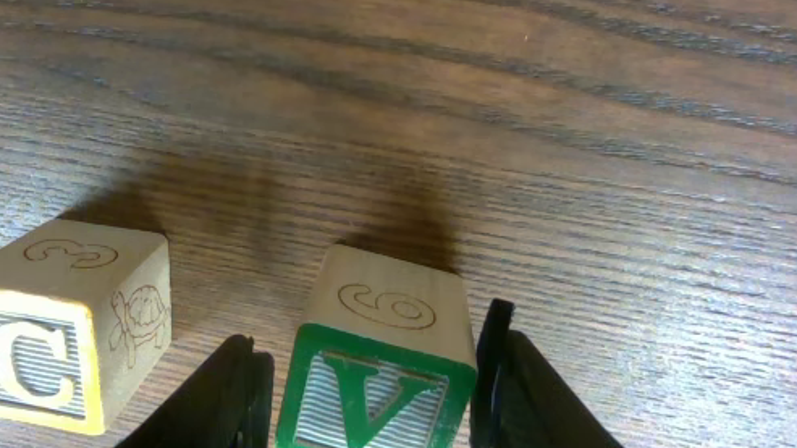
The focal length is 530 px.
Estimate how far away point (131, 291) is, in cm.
10.4
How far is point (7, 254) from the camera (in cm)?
10.3
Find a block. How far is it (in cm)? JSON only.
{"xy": [60, 319], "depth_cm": 9.3}
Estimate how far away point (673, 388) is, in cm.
11.2
